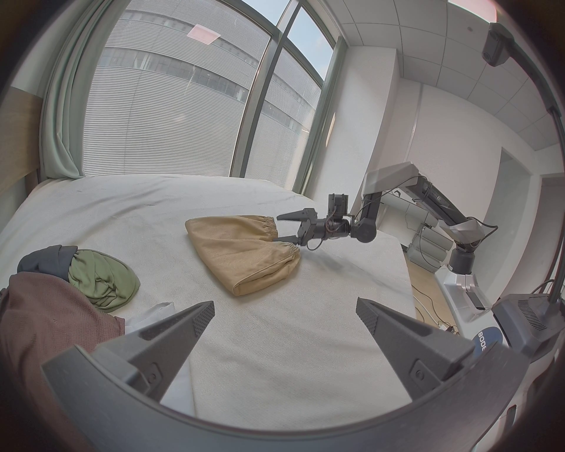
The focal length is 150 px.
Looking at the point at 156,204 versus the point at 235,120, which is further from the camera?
the point at 235,120

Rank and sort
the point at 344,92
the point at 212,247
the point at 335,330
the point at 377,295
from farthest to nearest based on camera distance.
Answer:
the point at 344,92
the point at 377,295
the point at 212,247
the point at 335,330

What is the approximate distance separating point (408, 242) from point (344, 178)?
5.305ft

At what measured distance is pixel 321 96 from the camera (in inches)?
65.87

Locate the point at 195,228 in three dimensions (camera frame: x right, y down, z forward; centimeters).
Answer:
(-21.5, 0.5, 34.6)

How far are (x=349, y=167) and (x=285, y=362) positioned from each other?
2.179m

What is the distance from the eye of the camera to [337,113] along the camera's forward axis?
1.789 meters

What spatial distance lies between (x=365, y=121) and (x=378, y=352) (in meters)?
2.341

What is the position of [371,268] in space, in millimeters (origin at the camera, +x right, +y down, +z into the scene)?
(316, 149, 481)

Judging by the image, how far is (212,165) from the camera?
1273 millimetres

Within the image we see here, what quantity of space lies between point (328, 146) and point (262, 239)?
82.58 inches

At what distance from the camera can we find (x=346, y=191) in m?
1.967

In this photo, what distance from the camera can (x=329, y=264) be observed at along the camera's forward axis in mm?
434

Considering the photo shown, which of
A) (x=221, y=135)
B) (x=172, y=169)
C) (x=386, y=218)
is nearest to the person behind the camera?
(x=172, y=169)

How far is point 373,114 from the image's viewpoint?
1.532 m

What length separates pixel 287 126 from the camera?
5.430ft

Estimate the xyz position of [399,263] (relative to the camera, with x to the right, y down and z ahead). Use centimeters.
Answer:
(54.3, 17.5, 59.0)

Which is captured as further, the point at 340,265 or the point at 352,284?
the point at 340,265

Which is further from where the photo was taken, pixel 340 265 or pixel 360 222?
pixel 340 265

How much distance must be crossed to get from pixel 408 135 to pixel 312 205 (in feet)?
7.704

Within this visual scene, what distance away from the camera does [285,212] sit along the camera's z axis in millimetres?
774

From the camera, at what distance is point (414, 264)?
177.6cm

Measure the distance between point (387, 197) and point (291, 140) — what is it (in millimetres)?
1640
